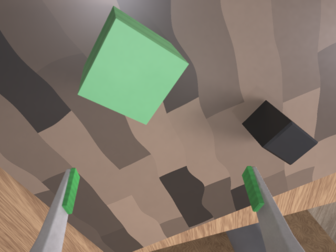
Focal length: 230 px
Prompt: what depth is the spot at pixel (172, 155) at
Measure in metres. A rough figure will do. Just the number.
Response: 0.20

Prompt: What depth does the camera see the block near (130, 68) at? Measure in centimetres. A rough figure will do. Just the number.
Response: 11

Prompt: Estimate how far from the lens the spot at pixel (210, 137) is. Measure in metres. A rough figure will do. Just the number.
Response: 0.20

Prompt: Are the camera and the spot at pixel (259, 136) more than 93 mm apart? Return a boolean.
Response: True

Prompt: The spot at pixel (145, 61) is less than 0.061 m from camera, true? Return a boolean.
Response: False

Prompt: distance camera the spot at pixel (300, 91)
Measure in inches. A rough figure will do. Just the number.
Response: 7

